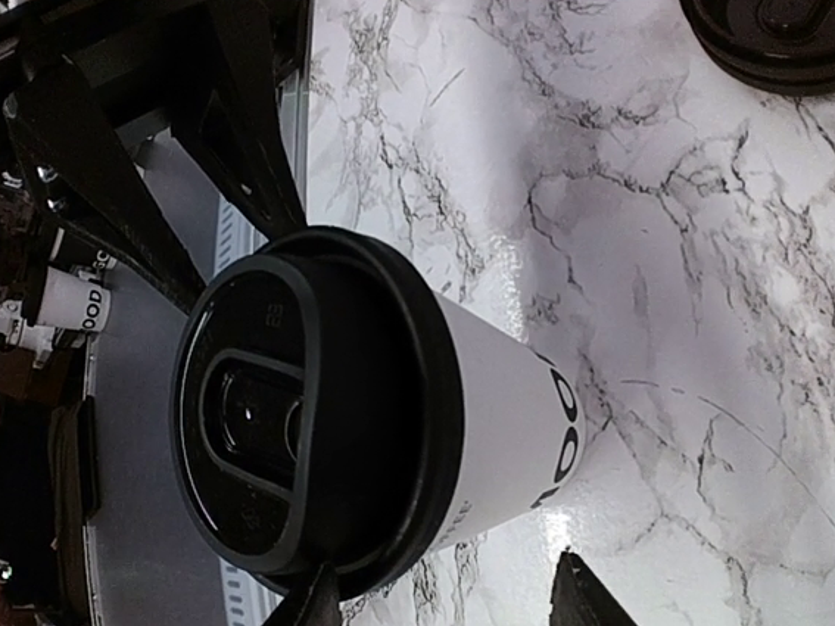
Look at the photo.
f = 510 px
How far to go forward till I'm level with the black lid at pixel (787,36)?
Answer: 113 millimetres
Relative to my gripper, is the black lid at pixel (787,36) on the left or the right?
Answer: right
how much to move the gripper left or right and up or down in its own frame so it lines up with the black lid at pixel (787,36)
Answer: 133 millimetres to the right / 126 millimetres up
